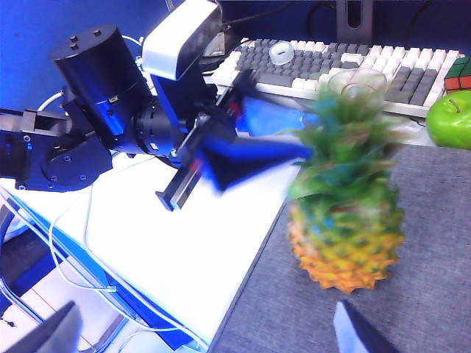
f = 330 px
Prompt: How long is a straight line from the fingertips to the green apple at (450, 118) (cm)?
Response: 44.6

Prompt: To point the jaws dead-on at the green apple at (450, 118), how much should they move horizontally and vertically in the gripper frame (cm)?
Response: 27.0 to the right and 7.9 down

